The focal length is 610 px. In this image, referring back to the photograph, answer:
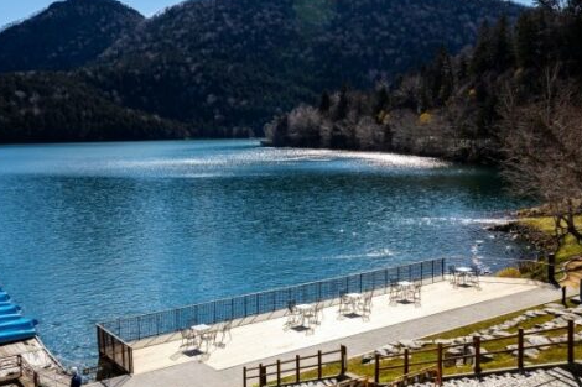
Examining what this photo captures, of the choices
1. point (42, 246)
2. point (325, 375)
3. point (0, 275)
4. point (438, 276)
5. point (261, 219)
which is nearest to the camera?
point (325, 375)

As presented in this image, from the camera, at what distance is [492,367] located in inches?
726

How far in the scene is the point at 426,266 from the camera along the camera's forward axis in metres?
51.0

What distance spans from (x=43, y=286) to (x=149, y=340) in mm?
21595

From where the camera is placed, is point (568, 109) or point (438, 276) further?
point (568, 109)

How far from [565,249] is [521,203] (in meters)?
35.1

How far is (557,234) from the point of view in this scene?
49.2m

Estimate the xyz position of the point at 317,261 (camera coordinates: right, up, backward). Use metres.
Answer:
(2.28, -5.91, -52.86)

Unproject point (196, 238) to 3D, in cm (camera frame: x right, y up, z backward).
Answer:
(-1007, -474, -6409)

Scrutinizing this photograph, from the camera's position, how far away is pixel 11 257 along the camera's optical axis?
56.3 metres

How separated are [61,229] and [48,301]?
27408mm

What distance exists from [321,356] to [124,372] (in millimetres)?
8419

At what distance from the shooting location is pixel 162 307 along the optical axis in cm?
4156

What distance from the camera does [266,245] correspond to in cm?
5963

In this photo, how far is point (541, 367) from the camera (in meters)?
17.3

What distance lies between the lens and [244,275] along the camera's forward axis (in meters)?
49.2

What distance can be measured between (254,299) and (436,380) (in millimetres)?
27349

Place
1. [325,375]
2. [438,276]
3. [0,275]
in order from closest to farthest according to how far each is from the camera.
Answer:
[325,375], [438,276], [0,275]

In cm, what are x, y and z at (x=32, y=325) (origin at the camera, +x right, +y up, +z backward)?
(-1574, -809, -3617)

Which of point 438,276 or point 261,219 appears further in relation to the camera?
point 261,219

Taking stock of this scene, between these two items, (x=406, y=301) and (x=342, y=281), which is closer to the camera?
(x=406, y=301)

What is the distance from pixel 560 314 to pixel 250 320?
1428 cm

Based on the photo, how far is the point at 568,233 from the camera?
51.5m
